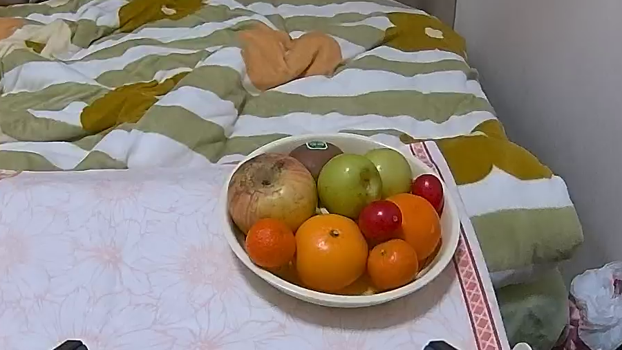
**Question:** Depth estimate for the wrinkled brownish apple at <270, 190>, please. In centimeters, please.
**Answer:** 39.0 centimeters.

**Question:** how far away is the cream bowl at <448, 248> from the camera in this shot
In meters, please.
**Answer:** 0.383 meters.

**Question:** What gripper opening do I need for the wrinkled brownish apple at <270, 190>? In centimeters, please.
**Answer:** 7.0 centimeters.

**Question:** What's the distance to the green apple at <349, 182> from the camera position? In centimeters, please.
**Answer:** 38.6 centimeters.

